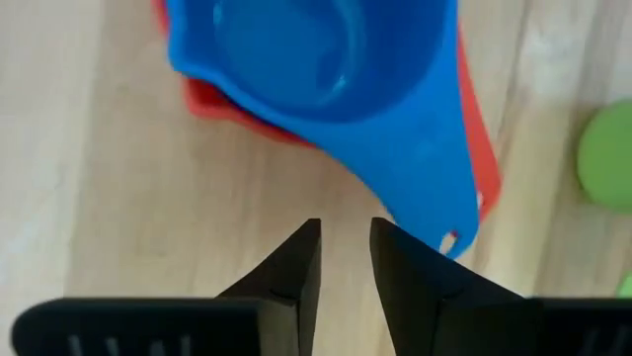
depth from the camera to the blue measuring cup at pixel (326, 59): 5.0 inches
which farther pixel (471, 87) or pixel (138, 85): pixel (471, 87)
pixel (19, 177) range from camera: 4.5 inches
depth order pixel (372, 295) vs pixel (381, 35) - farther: pixel (372, 295)
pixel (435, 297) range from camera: 2.3 inches
